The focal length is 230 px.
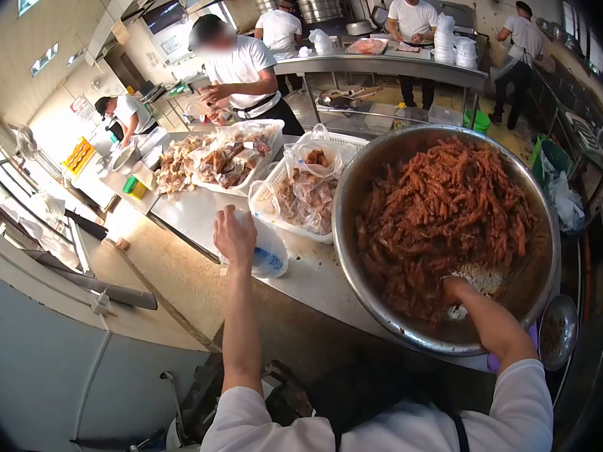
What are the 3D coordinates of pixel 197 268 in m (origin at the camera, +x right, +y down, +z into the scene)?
(-0.930, 0.388, 1.921)

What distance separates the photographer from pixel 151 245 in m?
2.273

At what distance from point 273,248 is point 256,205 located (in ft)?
0.666

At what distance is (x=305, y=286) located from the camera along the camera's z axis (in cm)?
72.3

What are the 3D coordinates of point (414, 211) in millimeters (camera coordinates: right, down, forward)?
(319, -38, 597)

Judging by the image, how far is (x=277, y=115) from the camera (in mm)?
1273

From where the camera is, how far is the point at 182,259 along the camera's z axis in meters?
2.019

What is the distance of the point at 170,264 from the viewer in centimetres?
204.8

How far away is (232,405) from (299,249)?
0.582 metres

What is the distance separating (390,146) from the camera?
26.56 inches

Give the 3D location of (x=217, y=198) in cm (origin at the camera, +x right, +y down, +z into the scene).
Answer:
(-41.0, -13.2, 108.2)

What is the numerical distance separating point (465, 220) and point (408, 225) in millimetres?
172

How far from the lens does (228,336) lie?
40.1cm

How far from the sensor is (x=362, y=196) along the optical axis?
0.669 metres

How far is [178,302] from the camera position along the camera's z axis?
181.3 centimetres

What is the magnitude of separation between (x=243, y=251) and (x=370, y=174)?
1.480ft
